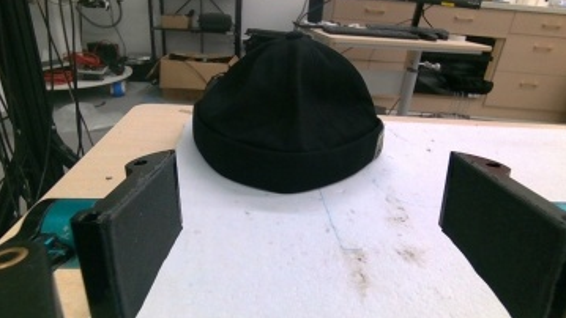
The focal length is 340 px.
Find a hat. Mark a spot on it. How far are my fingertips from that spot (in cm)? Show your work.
Where the fingertips would meet: at (306, 176), depth: about 11.4 cm
Hat: at (287, 114), depth: about 28.4 cm
Ahead = object depth - fingertip depth = 28.4 - 11.4 = 17.0 cm
Right of the fingertips: about -0.1 cm
Down from the fingertips: about -4.1 cm
Distance = sqrt(ahead^2 + right^2 + down^2) = sqrt(17.0^2 + (-0.1)^2 + (-4.1)^2) = 17.5 cm
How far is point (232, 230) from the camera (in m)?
0.235
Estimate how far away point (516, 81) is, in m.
2.662
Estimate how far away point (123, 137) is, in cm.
39.7
